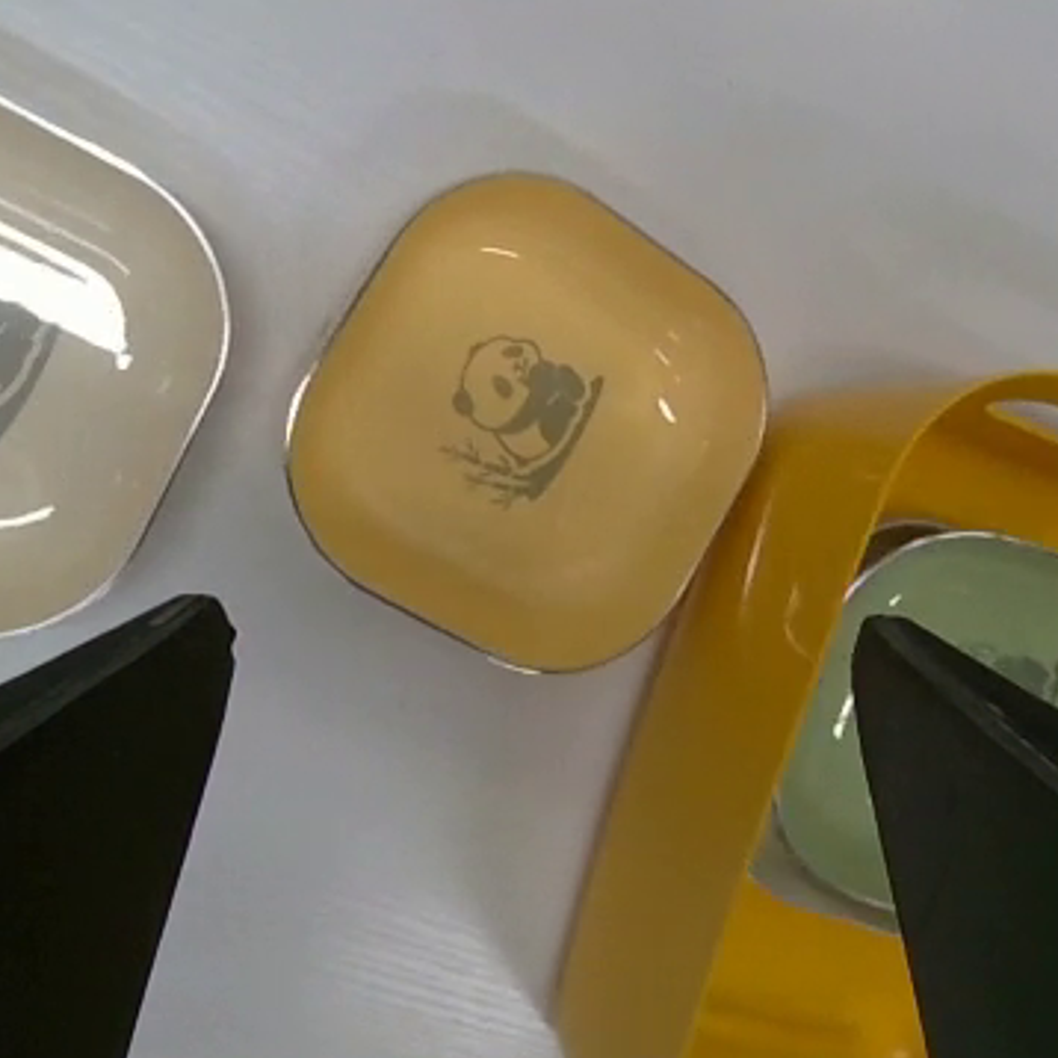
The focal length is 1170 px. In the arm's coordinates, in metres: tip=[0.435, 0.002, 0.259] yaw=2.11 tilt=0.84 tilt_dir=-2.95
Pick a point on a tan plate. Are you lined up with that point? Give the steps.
Tan plate: pixel (533, 406)
Spot straight below the gripper: (305, 477)
Offset right in the picture ≈ 0.080 m
Offset up in the picture ≈ 0.021 m
Picture right, in the arm's axes = (cos(yaw), sin(yaw)) = (cos(2.11), sin(2.11)) = (-0.513, 0.858)
Picture up, in the arm's axes = (-sin(yaw), cos(yaw)) = (-0.858, -0.513)
Move = offset right * picture right + offset up * picture up = 0.080 * (-0.513, 0.858) + 0.021 * (-0.858, -0.513) = (-0.059, 0.058) m
Target = tip + move = (0.435, 0.002) + (-0.059, 0.058) = (0.376, 0.060) m
Distance to move = sqrt((-0.059)^2 + 0.058^2) = 0.083 m
Lined up (within 0.02 m)? 0.083 >= 0.02, so no
